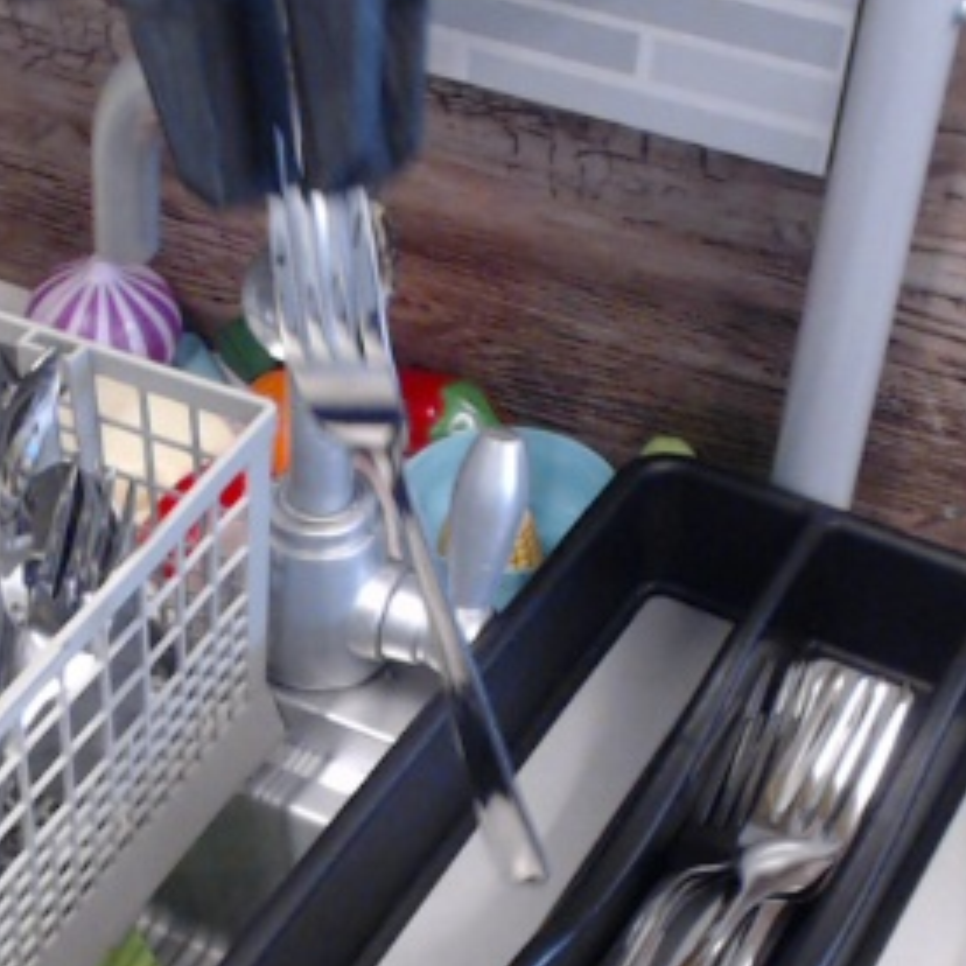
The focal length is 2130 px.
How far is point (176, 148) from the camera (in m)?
0.366
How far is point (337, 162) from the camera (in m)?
0.355
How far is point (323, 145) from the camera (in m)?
0.355
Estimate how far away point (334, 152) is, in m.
0.355
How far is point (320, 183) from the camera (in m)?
0.358
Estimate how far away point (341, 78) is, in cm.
34.9
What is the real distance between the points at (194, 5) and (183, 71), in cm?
1.1
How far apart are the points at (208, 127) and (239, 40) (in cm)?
2.3
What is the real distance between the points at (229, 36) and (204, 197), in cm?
3.1
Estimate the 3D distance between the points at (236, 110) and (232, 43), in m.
0.013
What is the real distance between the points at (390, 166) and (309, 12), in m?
0.035
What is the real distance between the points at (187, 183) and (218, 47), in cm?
2.3
